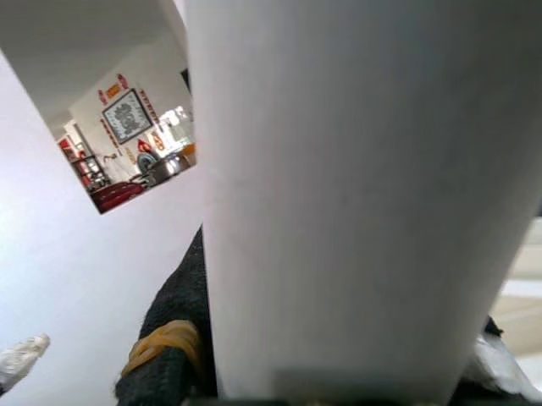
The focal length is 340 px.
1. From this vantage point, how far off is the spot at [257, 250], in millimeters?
56
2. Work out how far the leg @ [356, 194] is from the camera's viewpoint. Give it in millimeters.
52
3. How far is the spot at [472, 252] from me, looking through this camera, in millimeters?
55
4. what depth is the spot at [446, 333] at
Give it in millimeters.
65
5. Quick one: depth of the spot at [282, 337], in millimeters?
61
